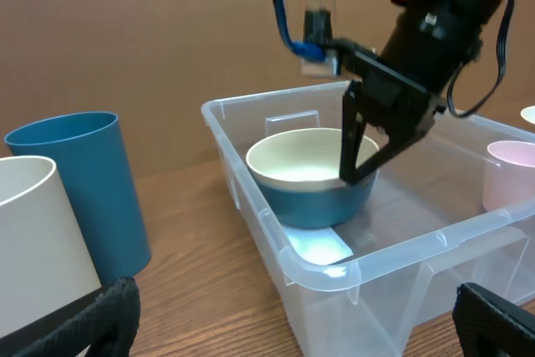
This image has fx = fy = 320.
**how much left or right till im lined up with the bowl at (292, 160)**
That's 0.01 m left.

**The bowl at (292, 160): how far in front of the fingers, along the direction the hand points?**
0.36 m along the approach axis.

**Quick one: lateral offset from the jaws to the white cup at (39, 274)?**
From here, 0.17 m left.

**What's the depth of the white cup at (39, 274) in this frame?**
0.21 m.

